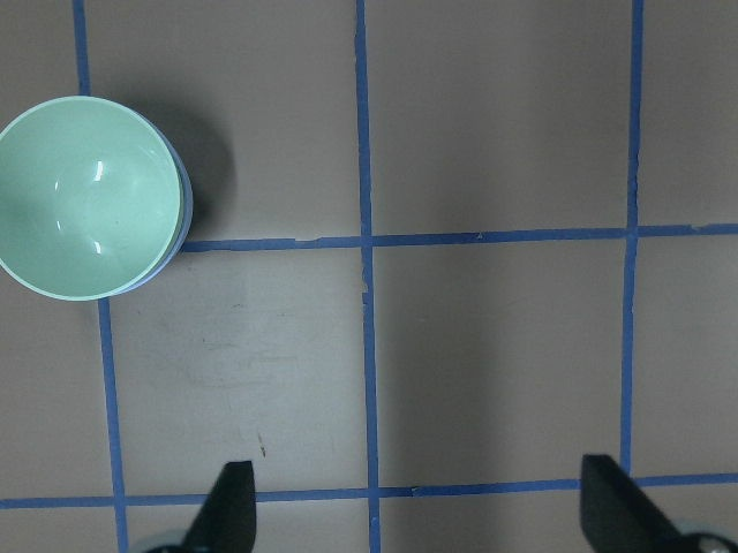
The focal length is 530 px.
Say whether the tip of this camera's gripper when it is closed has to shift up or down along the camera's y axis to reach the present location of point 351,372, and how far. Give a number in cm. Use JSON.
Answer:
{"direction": "down", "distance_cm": 3.1}

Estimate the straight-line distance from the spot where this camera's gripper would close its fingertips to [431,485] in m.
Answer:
0.38

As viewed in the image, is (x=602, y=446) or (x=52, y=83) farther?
(x=602, y=446)

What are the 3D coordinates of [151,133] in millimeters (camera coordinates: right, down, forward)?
(-164, -109, 399)

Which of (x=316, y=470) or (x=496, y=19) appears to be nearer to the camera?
(x=496, y=19)

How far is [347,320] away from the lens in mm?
496

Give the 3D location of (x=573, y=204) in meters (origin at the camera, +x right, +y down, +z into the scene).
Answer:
(0.184, -0.068, 0.487)

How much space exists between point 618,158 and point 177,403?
465 mm

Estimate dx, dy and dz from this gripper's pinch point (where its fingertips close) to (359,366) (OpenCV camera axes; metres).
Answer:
(-0.024, 0.025, 0.340)

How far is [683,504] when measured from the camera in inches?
20.49

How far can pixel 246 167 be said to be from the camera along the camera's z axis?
1.571 ft

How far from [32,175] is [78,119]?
0.06 metres

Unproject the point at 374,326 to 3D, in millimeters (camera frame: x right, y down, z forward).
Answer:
(2, 45, 497)

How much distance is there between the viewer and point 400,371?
1.645 feet

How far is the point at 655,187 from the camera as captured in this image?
48.7 centimetres

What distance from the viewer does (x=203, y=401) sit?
502 millimetres

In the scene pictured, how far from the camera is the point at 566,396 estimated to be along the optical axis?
507 millimetres

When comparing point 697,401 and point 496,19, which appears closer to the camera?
point 496,19

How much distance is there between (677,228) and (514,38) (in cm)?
22.8

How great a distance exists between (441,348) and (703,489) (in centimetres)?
29.5

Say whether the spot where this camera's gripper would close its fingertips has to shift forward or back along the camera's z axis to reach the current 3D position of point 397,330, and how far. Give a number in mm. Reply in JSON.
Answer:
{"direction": "forward", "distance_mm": 337}

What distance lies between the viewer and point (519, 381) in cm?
50.4

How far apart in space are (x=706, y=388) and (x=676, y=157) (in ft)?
0.72

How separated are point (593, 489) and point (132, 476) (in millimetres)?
488

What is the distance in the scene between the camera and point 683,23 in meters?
0.47
